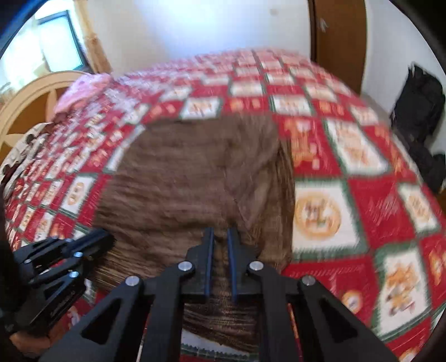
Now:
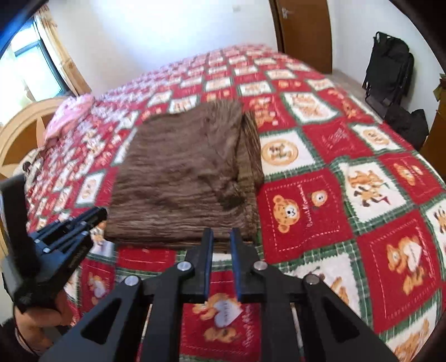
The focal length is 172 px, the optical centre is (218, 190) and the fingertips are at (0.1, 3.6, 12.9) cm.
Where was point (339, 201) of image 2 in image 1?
[369, 308]
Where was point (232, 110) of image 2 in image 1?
[266, 136]
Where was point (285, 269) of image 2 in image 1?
out of view
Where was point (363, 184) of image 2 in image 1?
[399, 284]
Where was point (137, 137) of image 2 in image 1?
[134, 146]
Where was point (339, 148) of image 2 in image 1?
[388, 226]
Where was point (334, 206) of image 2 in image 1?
[363, 314]
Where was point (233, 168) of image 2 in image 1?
[258, 242]
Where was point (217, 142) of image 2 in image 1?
[239, 186]
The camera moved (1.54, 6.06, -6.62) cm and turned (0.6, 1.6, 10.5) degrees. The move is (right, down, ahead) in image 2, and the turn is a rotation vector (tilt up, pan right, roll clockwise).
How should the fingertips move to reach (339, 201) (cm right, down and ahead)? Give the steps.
In image 1: (369, 308)
Lens distortion: too large to triangulate
Depth ≈ 13.6 cm
Right of the camera ≈ 11.7 cm
Down from the camera ≈ 1.0 cm
From the fingertips = (right, down, depth) − fingertips = (11.7, 1.0, 13.6) − (0.1, 3.6, 12.9) = (11.6, -2.6, 0.7) cm
If I closed now, would that point be between the fingertips? no
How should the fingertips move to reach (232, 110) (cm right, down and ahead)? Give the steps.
In image 1: (266, 136)
Lens distortion: too large to triangulate
Depth ≈ 25.2 cm
Right of the camera ≈ 2.3 cm
Down from the camera ≈ -12.8 cm
From the fingertips = (right, down, depth) − fingertips = (2.3, -12.8, 25.2) − (0.1, 3.6, 12.9) = (2.2, -16.4, 12.3) cm
If I closed now, would that point be between the fingertips? no
